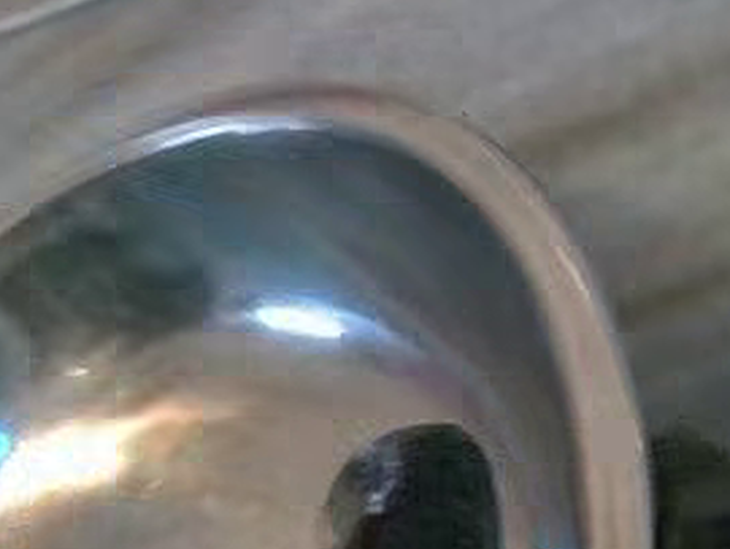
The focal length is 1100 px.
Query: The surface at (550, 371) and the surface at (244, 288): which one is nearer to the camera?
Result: the surface at (550, 371)
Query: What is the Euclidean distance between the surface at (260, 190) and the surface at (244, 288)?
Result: about 0.8 in
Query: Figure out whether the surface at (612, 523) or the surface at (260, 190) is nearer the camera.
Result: the surface at (612, 523)
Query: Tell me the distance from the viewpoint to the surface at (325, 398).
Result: about 6.2 in
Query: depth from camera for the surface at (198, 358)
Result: about 6.7 in
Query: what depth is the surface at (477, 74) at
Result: about 6.8 in
